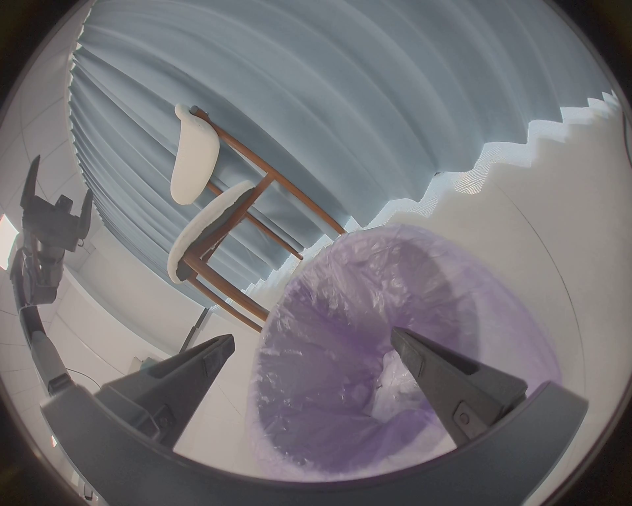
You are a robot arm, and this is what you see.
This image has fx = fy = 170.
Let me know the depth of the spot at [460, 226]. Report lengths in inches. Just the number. 12.5
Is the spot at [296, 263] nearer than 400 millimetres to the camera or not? no
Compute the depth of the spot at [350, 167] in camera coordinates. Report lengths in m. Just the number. 0.512
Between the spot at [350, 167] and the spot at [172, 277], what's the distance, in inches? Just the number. 23.7
